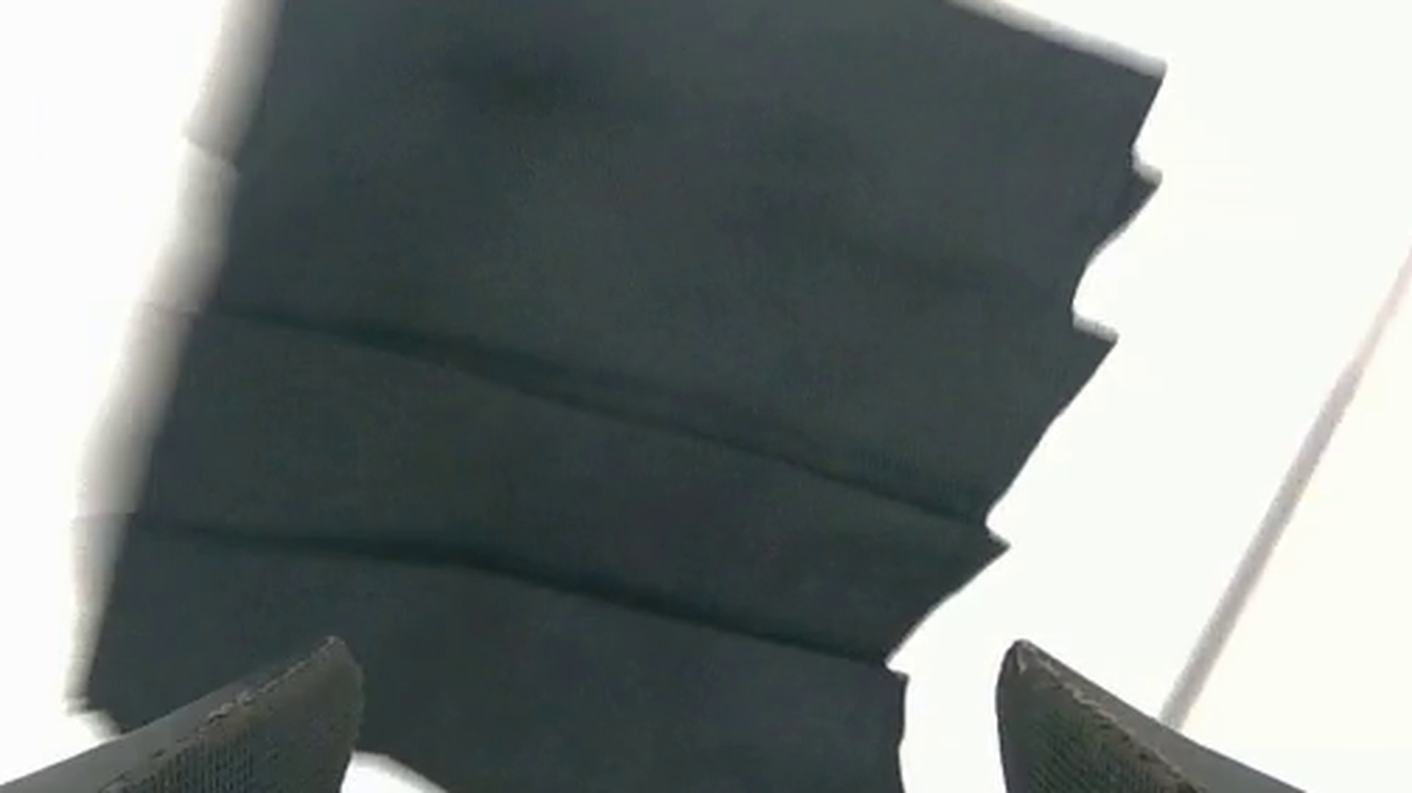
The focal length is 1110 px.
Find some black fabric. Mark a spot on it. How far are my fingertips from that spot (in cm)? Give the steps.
Where the fingertips would meet: at (669, 658), depth ≈ 14.9 cm
Black fabric: at (637, 340), depth ≈ 29.9 cm
Ahead = object depth − fingertip depth = 29.9 − 14.9 = 15.0 cm
Right of the fingertips ≈ -1.5 cm
Down from the fingertips ≈ -6.9 cm
Total distance = √(ahead² + right² + down²) = √(15.0² + (-1.5)² + (-6.9)²) = 16.6 cm
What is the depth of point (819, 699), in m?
0.336
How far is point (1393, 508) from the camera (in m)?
0.418
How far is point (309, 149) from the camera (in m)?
0.272
